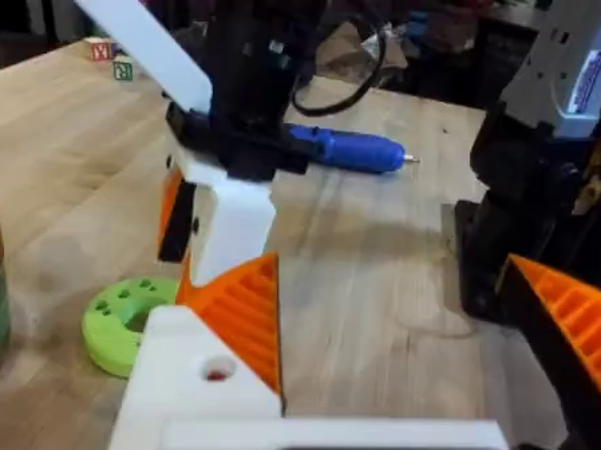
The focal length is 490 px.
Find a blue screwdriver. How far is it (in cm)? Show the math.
Location: (355, 152)
Endpoints: (349, 169), (354, 132)
Apparent size = √((354 − 349)² + (169 − 132)²) = 37 px
Real size ≈ 4.7 cm
Distance from the camera = focal length × real size ÷ apparent size = 490 × 4.7 ÷ 37 = 62.2 cm
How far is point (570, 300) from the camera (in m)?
0.14
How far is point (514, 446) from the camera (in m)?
0.33
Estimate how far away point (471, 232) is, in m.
0.48
